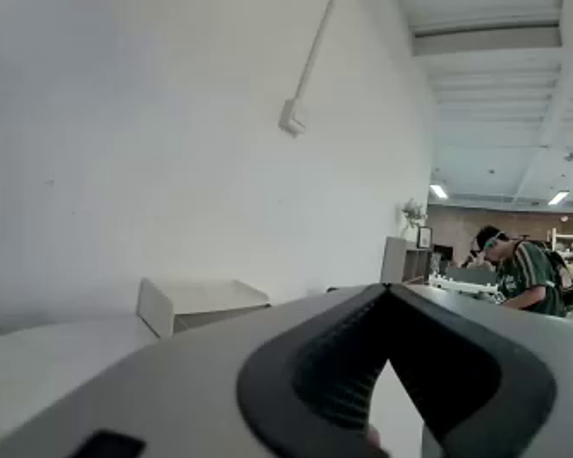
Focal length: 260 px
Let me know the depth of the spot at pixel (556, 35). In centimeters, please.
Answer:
73.3
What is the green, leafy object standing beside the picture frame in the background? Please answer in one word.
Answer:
Plant
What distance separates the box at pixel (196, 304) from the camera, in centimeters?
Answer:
56.0
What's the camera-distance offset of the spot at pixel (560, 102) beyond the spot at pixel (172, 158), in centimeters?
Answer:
62.2
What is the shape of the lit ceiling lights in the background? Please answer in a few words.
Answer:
Long and rectangular
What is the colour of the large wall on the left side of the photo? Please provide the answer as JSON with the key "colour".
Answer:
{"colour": "white"}
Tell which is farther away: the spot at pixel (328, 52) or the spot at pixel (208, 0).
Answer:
spot at pixel (328, 52)
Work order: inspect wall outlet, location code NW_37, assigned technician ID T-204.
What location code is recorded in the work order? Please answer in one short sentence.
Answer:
The location code recorded in the work order is NW_37.
